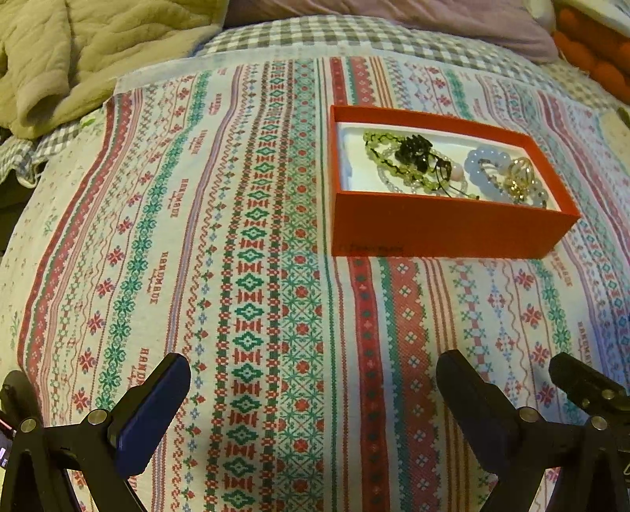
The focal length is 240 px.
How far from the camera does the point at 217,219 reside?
0.197 m

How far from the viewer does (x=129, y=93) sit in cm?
29.8

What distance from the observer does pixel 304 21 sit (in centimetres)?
34.8

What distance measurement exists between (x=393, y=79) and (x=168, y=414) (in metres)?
0.351

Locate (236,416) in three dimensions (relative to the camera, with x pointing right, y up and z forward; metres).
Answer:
(-0.044, -0.085, 0.138)

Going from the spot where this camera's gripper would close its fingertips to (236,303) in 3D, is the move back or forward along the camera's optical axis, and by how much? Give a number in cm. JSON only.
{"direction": "forward", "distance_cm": 3.8}

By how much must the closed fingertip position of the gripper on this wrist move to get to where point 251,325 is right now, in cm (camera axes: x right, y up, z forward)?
(-3.7, -0.2, 3.1)

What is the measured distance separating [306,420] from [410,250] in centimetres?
12.2

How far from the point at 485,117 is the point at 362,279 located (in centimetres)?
26.3

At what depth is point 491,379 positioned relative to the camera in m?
0.140

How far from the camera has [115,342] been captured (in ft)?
0.530

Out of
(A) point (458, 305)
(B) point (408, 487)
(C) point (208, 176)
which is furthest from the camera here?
(C) point (208, 176)

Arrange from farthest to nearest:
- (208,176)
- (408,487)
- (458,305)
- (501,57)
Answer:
(501,57)
(208,176)
(458,305)
(408,487)

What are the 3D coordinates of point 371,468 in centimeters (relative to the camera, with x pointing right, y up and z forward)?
(3.0, -11.1, 12.2)

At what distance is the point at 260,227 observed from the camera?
0.193 meters

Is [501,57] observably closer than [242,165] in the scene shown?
No

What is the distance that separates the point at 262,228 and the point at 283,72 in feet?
0.709

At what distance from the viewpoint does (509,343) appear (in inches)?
5.91

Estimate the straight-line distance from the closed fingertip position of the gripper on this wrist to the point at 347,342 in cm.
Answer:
3.5

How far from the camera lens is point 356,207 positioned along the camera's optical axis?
147 mm

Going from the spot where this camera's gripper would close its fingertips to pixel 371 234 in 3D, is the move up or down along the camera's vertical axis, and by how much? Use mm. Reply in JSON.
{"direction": "up", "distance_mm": 52}

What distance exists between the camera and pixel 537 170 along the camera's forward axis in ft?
0.575

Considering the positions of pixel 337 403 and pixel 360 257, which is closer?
pixel 337 403

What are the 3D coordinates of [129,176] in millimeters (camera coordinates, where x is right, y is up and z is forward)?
(-219, 103, 273)

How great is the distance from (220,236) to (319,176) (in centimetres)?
9.0

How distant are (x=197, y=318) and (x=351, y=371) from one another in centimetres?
9.8
